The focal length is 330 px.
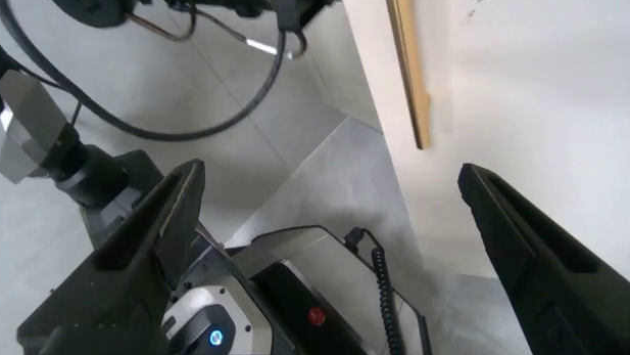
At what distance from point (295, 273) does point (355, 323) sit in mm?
162

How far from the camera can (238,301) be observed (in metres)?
0.489

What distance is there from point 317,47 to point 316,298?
1.908 ft

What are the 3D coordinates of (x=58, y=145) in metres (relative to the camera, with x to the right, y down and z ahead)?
(-0.404, -0.050, 0.512)

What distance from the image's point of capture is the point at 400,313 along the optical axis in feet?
2.156

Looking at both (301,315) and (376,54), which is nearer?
(376,54)

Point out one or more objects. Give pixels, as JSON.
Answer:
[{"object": "tiled floor", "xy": [322, 171]}]

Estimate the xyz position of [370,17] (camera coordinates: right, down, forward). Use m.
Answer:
(0.058, -0.169, 0.353)

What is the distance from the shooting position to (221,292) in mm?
496

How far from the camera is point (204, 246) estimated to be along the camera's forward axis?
53.7cm

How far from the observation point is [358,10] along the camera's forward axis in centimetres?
35.7

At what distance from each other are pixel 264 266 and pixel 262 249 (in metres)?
0.049

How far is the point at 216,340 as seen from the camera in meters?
0.478

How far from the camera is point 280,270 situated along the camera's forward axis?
0.739 m

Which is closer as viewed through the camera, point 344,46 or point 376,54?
point 376,54

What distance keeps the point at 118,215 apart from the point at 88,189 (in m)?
0.068

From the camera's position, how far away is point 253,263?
30.36 inches
